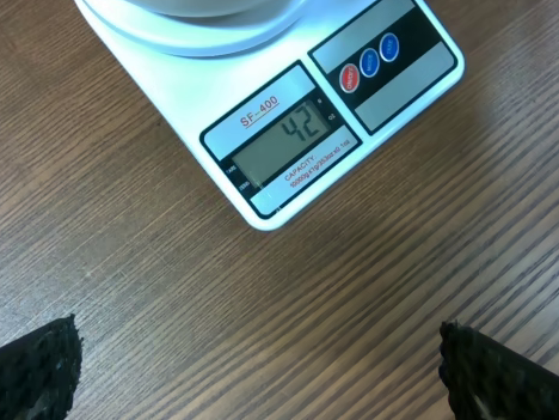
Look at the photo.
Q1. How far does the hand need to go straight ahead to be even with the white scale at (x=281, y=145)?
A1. 12.3 centimetres

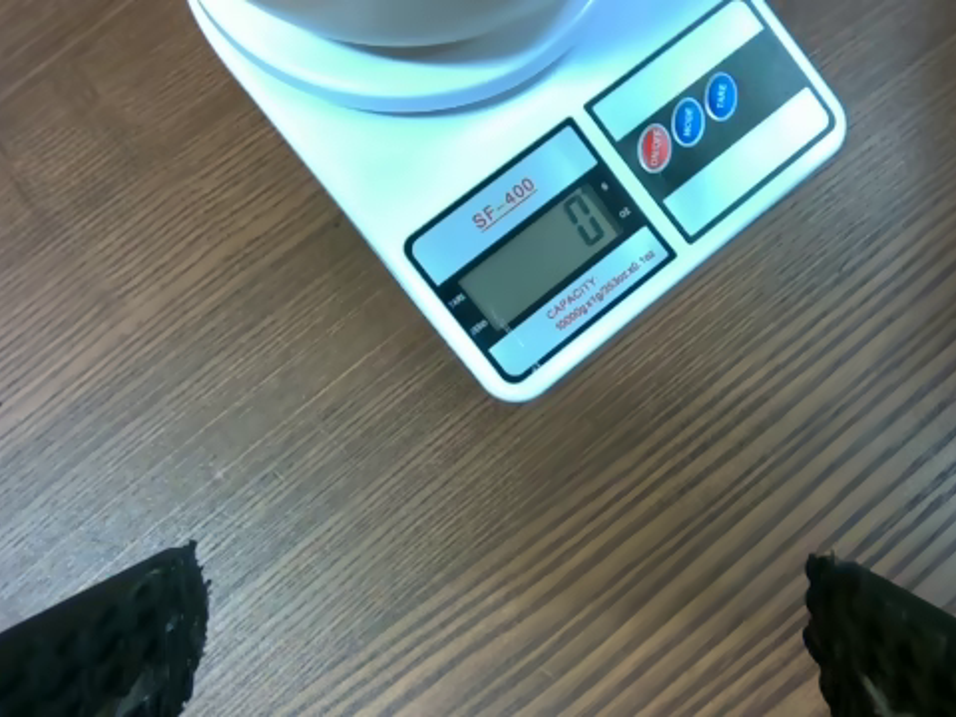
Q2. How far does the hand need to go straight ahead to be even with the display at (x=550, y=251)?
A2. 12.5 centimetres

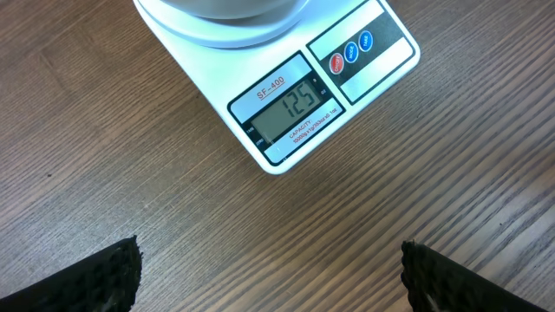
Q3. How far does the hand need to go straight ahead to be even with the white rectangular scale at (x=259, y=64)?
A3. 13.6 centimetres

